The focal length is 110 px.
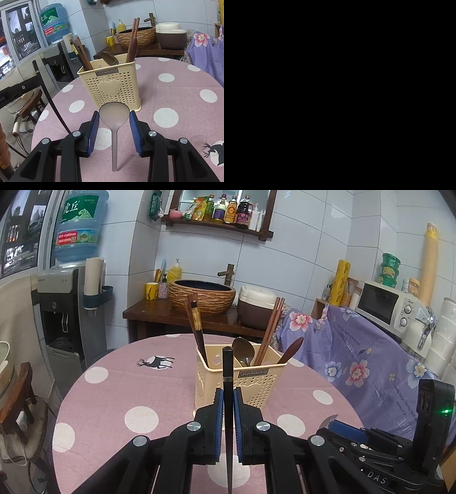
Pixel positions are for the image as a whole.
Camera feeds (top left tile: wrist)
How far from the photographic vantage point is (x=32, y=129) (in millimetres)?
519

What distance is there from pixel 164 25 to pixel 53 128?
0.808m

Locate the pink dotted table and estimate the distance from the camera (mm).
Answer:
[183,99], 277 mm

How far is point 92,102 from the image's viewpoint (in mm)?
397

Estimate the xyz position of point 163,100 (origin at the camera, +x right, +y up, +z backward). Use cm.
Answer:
(15.8, -3.2, -30.3)

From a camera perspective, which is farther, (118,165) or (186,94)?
(186,94)

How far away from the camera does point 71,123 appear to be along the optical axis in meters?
0.332

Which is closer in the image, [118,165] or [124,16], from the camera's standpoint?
[118,165]

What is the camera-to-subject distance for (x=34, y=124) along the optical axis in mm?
533

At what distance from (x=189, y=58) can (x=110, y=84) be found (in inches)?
25.92

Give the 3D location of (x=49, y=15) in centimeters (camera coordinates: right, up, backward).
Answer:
(-57.9, 67.6, -65.5)

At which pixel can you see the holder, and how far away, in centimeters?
(112,87), 25.9 centimeters

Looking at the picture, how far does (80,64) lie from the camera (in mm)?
1039

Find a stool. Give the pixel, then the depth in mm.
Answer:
(31,102), 501 mm

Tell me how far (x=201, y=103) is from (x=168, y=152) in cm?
28.6

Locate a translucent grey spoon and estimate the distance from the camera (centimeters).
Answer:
[114,115], 12.2 centimeters

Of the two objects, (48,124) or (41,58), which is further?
(41,58)

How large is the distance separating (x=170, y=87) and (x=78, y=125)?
338 millimetres

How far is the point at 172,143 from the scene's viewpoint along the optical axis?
0.068 metres

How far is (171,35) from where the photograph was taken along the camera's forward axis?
0.534 metres

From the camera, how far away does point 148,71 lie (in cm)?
46.5
